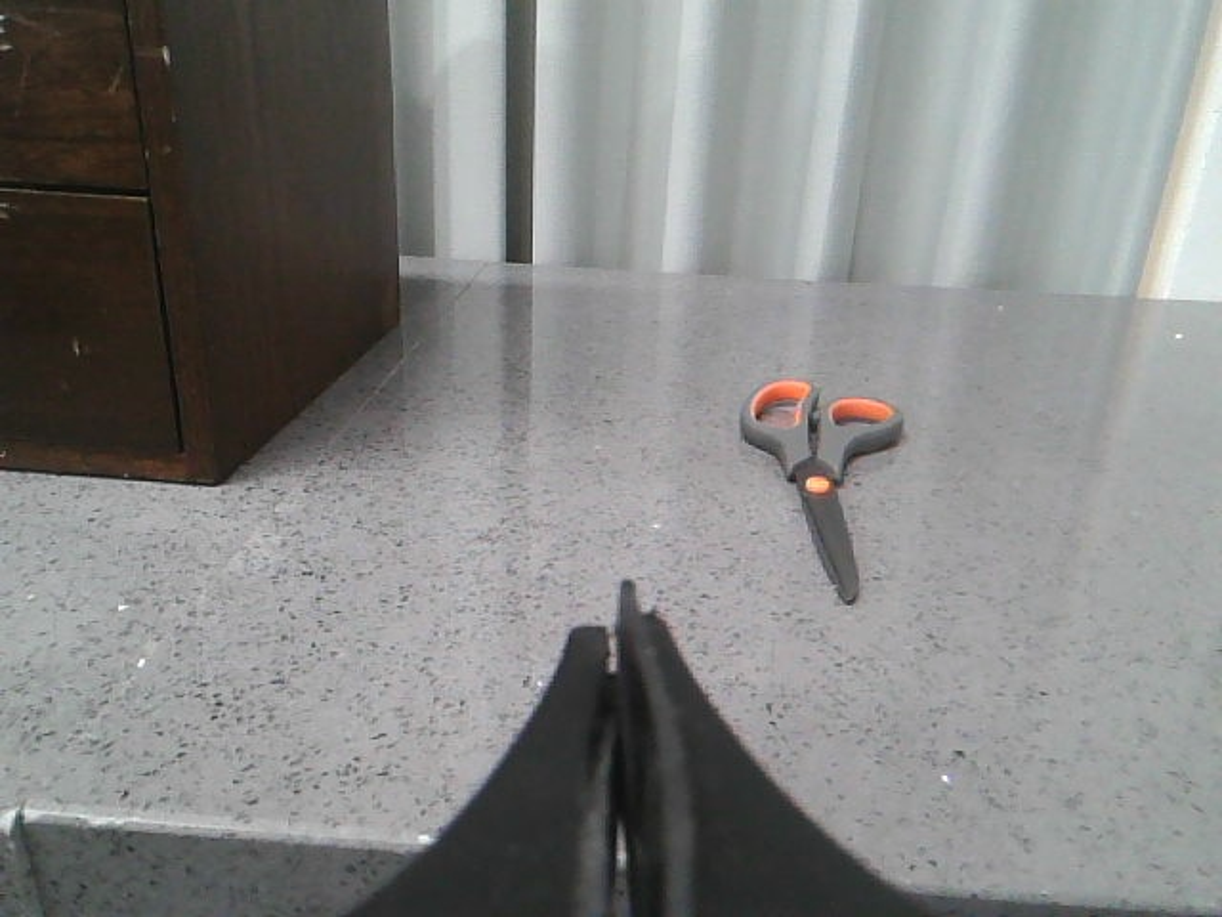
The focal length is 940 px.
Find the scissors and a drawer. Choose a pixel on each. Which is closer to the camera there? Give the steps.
Scissors: at (783, 419), depth ≈ 47.9 cm
Drawer: at (83, 329), depth ≈ 35.2 cm
Comparison: 35.2 < 47.9
Answer: drawer
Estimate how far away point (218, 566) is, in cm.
32.3
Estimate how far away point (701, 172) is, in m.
0.76
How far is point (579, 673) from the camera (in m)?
0.10
